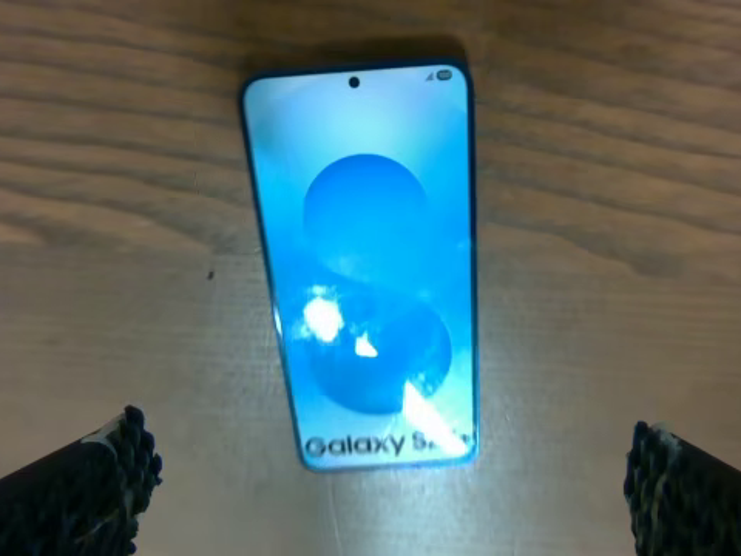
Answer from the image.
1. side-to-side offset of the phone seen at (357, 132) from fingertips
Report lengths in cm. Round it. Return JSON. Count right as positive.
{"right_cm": -1}
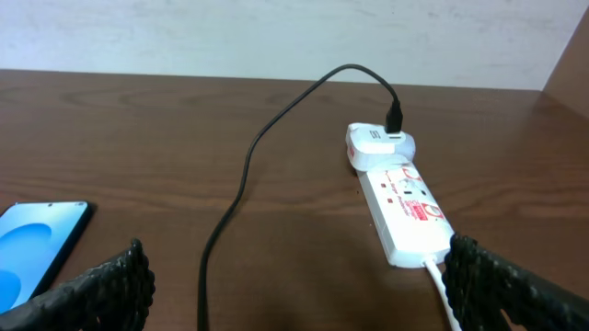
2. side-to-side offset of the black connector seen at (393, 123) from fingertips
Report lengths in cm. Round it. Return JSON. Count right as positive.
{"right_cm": 11}
